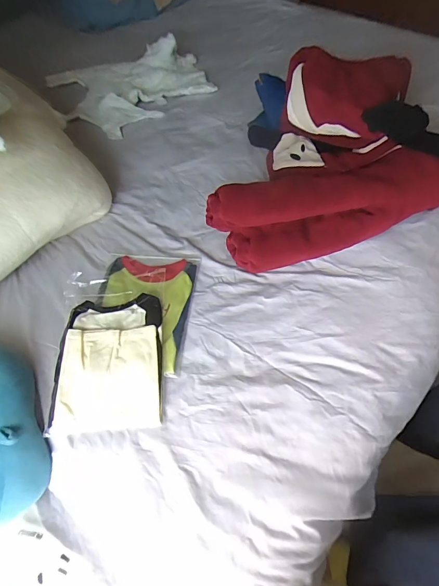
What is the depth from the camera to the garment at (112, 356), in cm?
70.7
